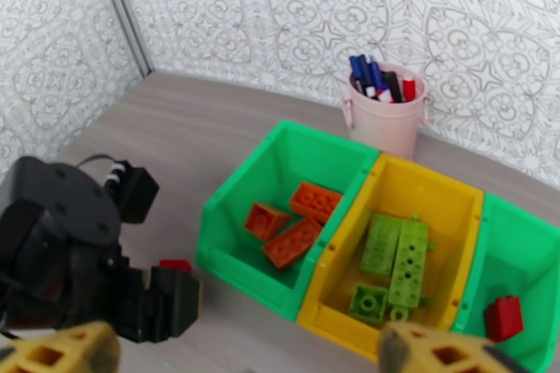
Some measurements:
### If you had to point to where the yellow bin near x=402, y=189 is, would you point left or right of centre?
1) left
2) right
2

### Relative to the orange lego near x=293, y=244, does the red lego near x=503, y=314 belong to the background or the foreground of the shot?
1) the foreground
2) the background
1

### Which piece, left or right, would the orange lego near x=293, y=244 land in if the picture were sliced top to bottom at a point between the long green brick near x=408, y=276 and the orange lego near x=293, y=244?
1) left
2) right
1

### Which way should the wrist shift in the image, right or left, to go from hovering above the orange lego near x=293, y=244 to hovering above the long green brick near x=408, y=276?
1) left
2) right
2

